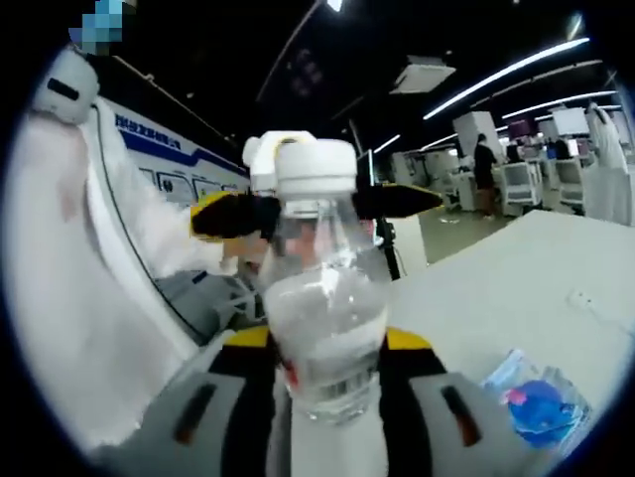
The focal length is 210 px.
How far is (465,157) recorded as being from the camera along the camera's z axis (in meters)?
4.107

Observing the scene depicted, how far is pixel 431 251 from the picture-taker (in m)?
2.372

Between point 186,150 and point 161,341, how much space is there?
2854mm

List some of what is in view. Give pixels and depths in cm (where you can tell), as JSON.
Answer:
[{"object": "blue-and-clear packet", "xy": [541, 402]}, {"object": "table", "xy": [496, 288], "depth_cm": 35.3}]

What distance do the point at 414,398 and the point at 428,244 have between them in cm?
293.9

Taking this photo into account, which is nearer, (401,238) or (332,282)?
(332,282)

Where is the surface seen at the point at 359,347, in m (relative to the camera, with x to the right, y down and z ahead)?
(0.014, 0.043, 0.074)

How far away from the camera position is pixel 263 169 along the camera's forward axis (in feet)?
0.588

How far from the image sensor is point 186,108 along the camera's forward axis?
6.556 ft

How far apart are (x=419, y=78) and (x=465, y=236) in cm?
241.5

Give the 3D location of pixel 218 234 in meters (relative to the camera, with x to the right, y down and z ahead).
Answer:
(-0.060, -0.003, 0.106)

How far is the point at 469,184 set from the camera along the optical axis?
3.105m

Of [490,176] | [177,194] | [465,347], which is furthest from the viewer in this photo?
[490,176]

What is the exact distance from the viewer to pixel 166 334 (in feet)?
0.681

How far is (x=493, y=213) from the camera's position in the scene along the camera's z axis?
251.6 cm

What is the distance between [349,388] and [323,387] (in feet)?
0.049

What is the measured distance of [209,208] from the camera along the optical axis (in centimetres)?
9.5

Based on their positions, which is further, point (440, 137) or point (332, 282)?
point (440, 137)
